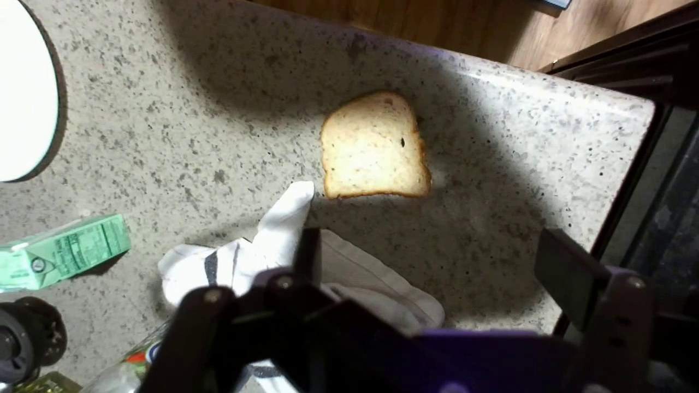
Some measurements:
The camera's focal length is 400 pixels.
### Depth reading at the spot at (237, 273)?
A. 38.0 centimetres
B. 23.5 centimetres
A. 38.0 centimetres

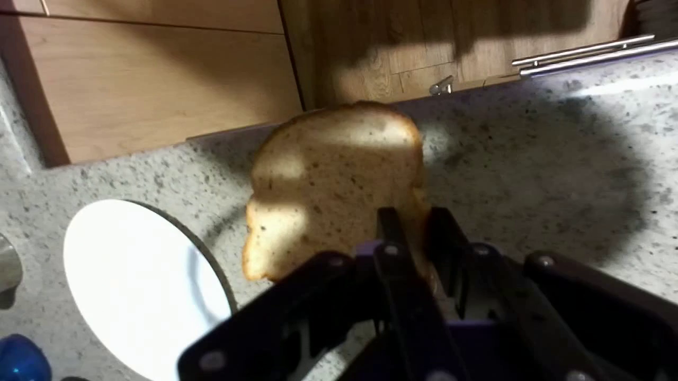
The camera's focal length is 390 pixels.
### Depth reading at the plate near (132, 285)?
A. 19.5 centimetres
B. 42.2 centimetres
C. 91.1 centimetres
B. 42.2 centimetres

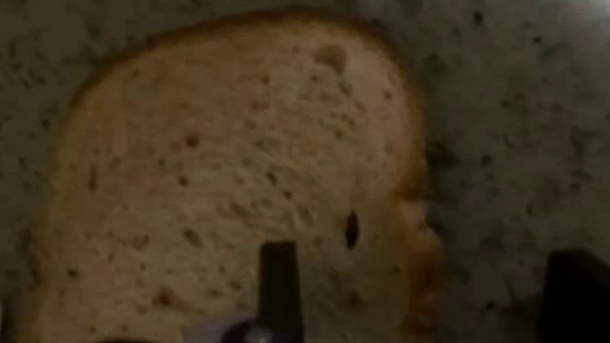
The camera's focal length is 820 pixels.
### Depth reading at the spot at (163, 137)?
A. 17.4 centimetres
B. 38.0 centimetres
A. 17.4 centimetres

